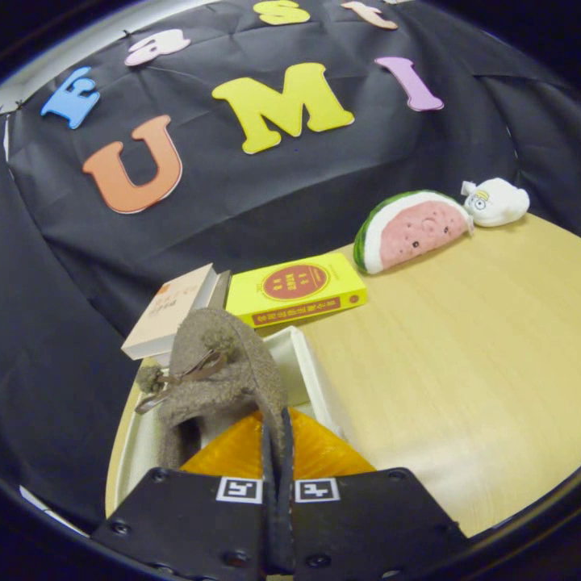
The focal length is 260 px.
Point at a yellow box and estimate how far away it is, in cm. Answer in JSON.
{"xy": [282, 293], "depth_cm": 50.2}
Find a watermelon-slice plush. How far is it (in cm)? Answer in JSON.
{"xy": [418, 220], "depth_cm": 47.5}
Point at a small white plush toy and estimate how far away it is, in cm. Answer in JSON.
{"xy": [496, 202], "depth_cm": 44.3}
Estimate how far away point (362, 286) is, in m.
0.467
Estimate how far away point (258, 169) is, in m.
0.673
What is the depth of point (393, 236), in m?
0.491
